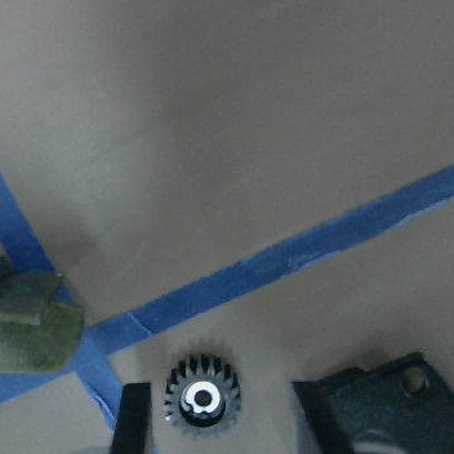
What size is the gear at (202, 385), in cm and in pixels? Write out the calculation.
Actual span ≈ 2.2 cm
Edges: (202, 355), (202, 434)
Apparent span = 434 - 355 = 79 px
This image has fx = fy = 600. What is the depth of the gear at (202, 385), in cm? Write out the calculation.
Depth = focal length · actual span / apparent span = 600 · 2.2 / 79 = 16.7 cm
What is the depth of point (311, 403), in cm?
14.2
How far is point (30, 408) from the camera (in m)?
0.179
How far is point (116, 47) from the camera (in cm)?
15.6
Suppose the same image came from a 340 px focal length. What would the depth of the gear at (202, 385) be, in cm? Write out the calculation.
Depth = focal length · actual span / apparent span = 340 · 2.2 / 79 = 9.5 cm
